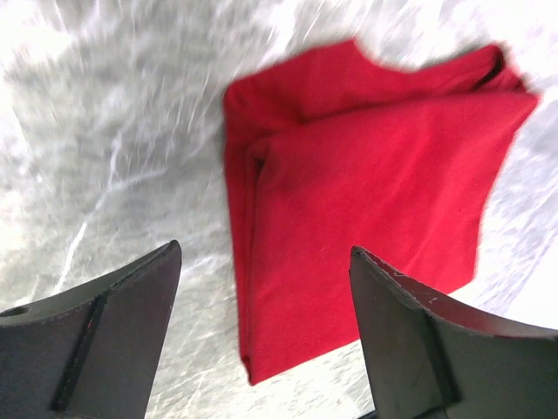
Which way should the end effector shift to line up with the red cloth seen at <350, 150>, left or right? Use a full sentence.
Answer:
With the gripper as reference, the red cloth seen at <350, 150> sits to the right.
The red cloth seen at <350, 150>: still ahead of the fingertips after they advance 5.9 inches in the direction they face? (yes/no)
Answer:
no
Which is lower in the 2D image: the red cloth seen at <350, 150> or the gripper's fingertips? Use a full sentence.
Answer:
In the 2D image, the gripper's fingertips appear lower than the red cloth seen at <350, 150>.
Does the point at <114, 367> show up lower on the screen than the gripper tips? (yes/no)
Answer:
Yes.
